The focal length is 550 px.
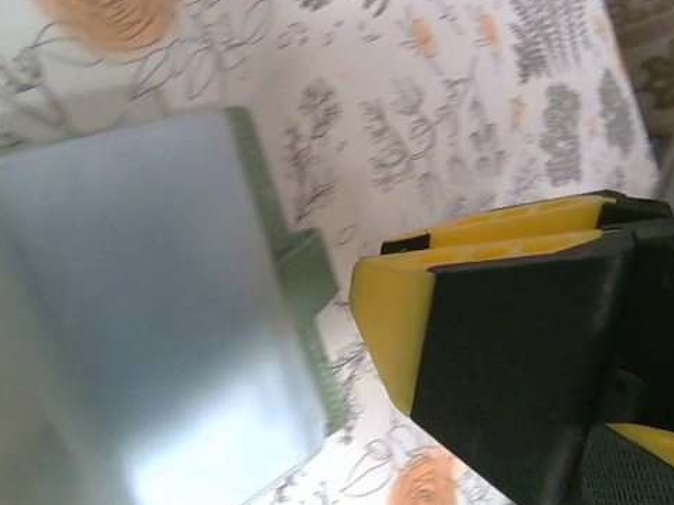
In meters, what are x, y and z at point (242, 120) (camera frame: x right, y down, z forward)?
(-0.029, -0.040, 0.166)

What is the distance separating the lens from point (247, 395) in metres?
0.144

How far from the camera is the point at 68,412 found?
11.0 centimetres

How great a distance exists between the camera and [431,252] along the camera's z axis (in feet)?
0.450

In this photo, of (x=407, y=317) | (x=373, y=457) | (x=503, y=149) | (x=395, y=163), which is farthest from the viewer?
(x=503, y=149)

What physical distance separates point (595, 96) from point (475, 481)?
261 mm

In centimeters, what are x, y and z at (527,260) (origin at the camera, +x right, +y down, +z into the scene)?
(3.7, 0.2, 10.9)

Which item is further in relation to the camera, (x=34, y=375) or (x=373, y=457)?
(x=373, y=457)

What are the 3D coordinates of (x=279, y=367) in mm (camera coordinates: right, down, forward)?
(-16, 32, 153)

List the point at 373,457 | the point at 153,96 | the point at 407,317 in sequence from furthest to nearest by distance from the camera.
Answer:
1. the point at 373,457
2. the point at 153,96
3. the point at 407,317

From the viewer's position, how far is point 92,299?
11.8 cm

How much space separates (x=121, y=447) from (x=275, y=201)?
84mm

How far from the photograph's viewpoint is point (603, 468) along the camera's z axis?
0.296 feet

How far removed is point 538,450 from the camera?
0.371 feet

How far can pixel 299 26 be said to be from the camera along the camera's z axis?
18.7 cm

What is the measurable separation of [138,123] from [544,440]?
0.402 feet

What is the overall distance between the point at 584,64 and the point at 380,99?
0.209m

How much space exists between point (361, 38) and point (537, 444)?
0.157 m

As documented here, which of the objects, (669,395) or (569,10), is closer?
(669,395)

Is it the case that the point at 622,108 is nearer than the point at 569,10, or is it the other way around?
the point at 569,10

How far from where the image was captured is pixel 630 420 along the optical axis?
10.6cm

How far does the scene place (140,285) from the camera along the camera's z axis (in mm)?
125

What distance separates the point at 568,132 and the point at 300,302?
0.762ft
